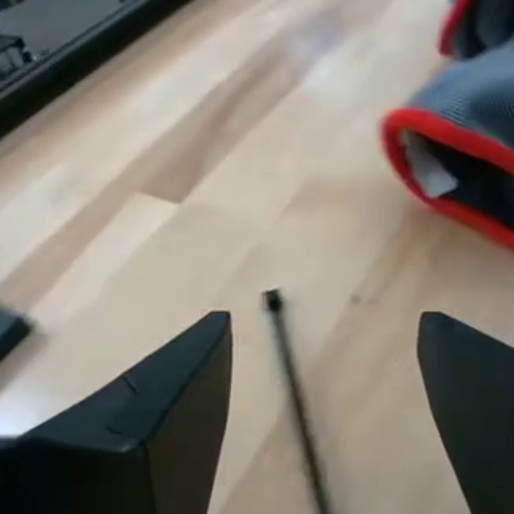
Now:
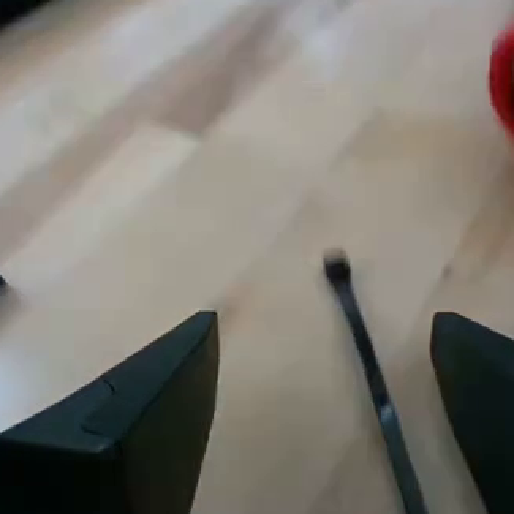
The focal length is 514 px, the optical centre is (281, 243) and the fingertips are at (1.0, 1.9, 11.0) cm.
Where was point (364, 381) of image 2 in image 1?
[288, 392]
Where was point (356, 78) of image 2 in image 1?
[300, 145]
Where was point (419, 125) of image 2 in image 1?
[345, 183]
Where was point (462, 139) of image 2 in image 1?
[377, 194]
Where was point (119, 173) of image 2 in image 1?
[117, 235]
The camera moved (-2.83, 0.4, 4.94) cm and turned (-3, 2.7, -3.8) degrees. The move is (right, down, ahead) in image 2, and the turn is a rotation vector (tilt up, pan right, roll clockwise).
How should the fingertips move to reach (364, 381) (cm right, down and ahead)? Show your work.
Same point in image 1: (288, 392)
Lens distortion: small
Corrected for the turn = (288, 392) rotated by (3, -2.7, 3.8) degrees = (255, 363)
Disparity in x = 255 - 364 = -109 px
Pixels from centre = 255 - 281 = -26 px
Depth = (focal length * move right - pixels from centre * move ahead) / disparity = (514 * (-2.83) - (-26) * 4.94) / (-109) = (-1454.62 - (-128.44)) / (-109) = -1326.18 / (-109) = 12.2 cm
Right of the camera = (x - centre x) * depth / focal length = (364 - 281) * 12.2 / 514 = 2.0 cm
Down from the camera = (y - centre y) * depth / focal length = (381 - 243) * 12.2 / 514 = 3.3 cm
From the fingertips = (right, down, depth) - fingertips = (2.0, 3.3, 12.2) - (1.0, 1.9, 11.0) = (1.0, 1.4, 1.2) cm
Between the fingers? maybe
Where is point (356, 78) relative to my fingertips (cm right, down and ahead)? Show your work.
Same point in image 1: (300, 145)
Lens distortion: small
Corrected for the turn = (300, 145) rotated by (3, -2.7, 3.8) degrees = (283, 118)
Disparity in x = 283 - 356 = -73 px
Pixels from centre = 283 - 281 = 2 px
Depth = (focal length * move right - pixels from centre * move ahead) / disparity = (514 * (-2.83) - 2 * 4.94) / (-73) = (-1454.62 - 9.88) / (-73) = -1464.5 / (-73) = 20.1 cm
Right of the camera = (x - centre x) * depth / focal length = (356 - 281) * 20.1 / 514 = 2.9 cm
Down from the camera = (y - centre y) * depth / focal length = (78 - 243) * 20.1 / 514 = -6.5 cm
From the fingertips = (right, down, depth) - fingertips = (2.9, -6.5, 20.1) - (1.0, 1.9, 11.0) = (1.9, -8.4, 9.1) cm
Between the fingers? no
